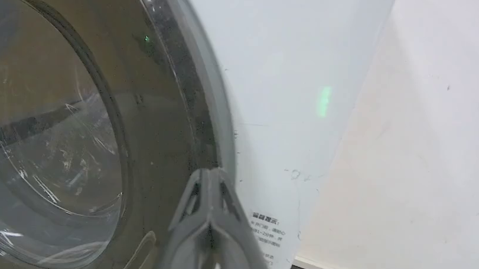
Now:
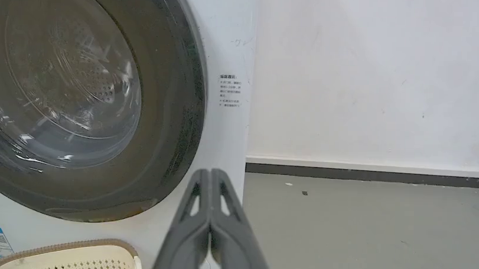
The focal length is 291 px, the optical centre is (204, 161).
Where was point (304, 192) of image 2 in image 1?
out of view
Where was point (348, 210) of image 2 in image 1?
out of view
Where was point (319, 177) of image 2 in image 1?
out of view
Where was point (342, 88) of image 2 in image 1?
[400, 201]
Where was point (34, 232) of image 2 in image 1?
out of view
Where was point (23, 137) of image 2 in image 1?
out of view
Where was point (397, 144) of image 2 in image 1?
out of view
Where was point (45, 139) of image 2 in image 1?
out of view
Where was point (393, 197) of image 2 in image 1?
out of view
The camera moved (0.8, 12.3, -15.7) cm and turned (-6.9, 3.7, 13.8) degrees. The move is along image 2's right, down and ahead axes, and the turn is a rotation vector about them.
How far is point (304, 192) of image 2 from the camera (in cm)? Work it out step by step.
In image 1: out of view, so can't triangulate
Depth ≈ 97.4 cm
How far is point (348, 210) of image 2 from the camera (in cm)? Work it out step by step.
In image 1: out of view, so can't triangulate
Depth ≈ 89.1 cm
